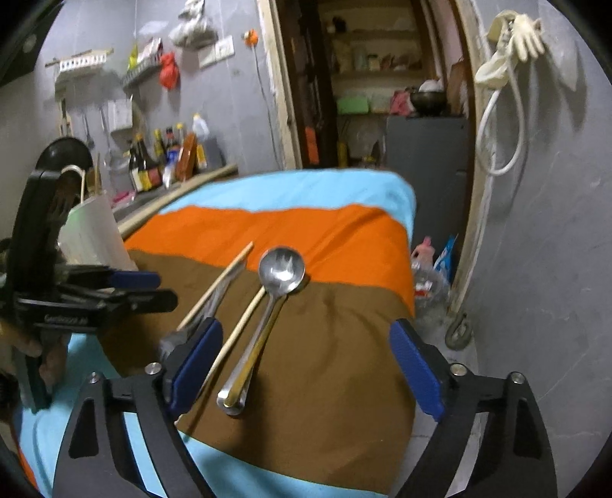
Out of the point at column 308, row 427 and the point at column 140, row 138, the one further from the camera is the point at column 140, row 138.
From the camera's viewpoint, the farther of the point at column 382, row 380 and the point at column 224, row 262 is the point at column 224, row 262.
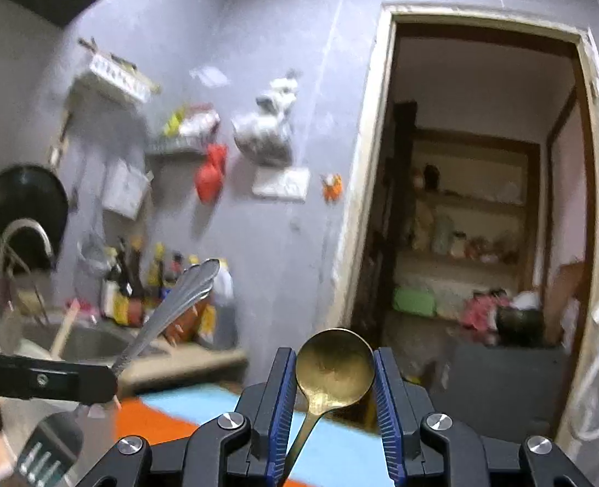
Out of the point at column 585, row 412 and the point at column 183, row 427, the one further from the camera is the point at column 585, row 412.
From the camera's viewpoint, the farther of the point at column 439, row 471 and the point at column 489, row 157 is the point at column 489, row 157.
